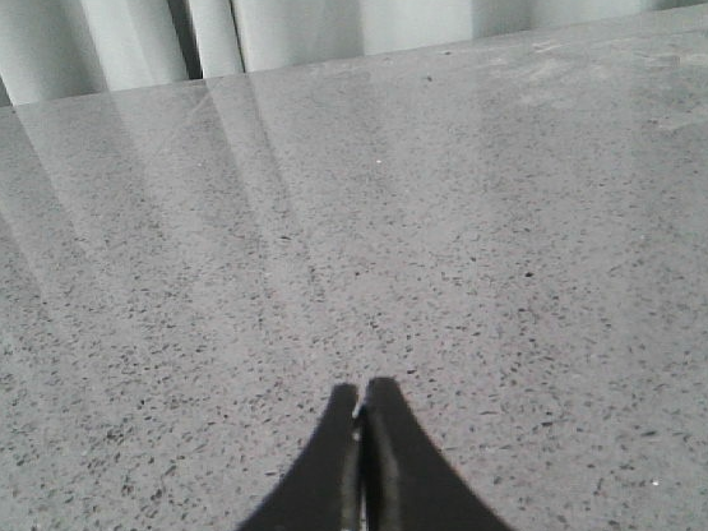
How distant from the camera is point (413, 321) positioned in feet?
0.807

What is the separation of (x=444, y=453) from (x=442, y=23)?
0.515m

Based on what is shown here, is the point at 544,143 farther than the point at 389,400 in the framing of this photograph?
Yes

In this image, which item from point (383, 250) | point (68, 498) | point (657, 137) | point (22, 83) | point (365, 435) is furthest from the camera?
point (22, 83)

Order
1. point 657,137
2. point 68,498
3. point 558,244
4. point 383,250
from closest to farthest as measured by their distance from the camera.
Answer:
point 68,498
point 558,244
point 383,250
point 657,137

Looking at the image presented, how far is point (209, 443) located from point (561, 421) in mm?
112

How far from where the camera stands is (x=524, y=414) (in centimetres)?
19.6

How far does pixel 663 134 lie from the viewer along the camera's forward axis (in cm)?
35.3

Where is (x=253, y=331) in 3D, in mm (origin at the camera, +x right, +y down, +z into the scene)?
(-41, 27, 258)

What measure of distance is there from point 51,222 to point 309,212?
0.167 metres

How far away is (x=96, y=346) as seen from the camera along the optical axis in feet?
0.876

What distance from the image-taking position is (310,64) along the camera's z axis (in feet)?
2.056

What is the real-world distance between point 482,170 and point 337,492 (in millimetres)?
297

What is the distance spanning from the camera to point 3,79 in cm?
66.4

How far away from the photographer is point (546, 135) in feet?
1.243

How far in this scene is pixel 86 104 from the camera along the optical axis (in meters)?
0.630

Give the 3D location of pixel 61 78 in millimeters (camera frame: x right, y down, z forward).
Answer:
(-310, -199, 674)

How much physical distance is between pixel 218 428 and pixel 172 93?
473 millimetres

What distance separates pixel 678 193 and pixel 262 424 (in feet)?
0.719

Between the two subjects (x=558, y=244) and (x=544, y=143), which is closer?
(x=558, y=244)

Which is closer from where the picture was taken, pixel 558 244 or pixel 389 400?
pixel 389 400

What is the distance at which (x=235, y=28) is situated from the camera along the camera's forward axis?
2.025 ft

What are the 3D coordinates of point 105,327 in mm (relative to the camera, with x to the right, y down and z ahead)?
(-109, 27, 279)
